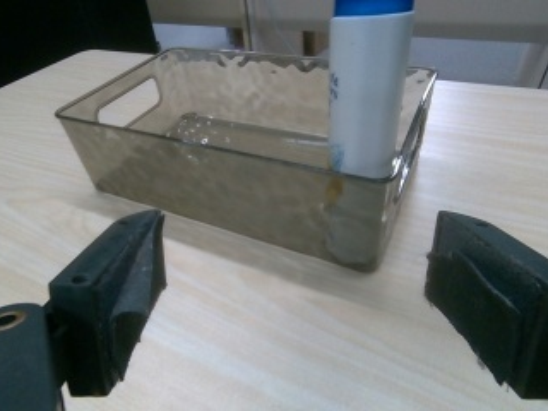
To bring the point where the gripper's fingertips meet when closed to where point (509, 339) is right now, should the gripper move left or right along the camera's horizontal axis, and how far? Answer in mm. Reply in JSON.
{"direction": "right", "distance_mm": 40}

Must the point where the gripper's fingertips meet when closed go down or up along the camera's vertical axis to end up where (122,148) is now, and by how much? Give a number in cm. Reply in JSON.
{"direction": "up", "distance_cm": 4.8}

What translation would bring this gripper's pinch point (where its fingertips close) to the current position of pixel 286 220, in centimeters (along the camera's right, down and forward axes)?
(0.3, 0.3, 12.7)

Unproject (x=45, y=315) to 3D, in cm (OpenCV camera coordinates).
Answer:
(-3.9, 1.9, 6.2)

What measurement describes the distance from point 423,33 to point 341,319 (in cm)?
141.6

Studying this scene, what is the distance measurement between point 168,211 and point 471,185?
0.794ft

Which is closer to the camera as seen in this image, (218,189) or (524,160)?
(218,189)

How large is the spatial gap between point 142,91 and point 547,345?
511 mm

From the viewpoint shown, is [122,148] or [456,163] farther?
[456,163]

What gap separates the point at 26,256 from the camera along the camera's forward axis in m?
0.279

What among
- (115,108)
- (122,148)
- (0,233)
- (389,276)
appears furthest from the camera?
(115,108)

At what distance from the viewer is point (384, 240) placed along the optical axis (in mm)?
230

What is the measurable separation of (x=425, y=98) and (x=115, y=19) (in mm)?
1438

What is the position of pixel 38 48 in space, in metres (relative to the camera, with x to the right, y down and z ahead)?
(-0.784, -0.522, 1.203)

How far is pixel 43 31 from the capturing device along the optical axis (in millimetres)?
1210

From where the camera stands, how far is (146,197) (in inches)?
11.86

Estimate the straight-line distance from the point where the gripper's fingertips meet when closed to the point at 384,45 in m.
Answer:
0.092

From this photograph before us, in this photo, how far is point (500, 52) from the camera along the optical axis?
1.971 metres

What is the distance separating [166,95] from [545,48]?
139.1cm

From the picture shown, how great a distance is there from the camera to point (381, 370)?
0.195m

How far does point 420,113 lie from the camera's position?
0.242 m

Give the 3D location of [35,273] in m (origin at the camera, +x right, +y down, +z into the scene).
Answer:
(-0.175, 0.050, 0.265)

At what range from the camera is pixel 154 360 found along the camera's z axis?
0.684ft

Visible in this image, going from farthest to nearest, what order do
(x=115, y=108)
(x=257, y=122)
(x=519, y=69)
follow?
(x=519, y=69), (x=115, y=108), (x=257, y=122)

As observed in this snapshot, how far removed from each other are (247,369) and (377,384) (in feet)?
0.223

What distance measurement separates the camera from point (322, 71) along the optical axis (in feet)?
1.092

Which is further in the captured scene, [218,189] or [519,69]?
[519,69]
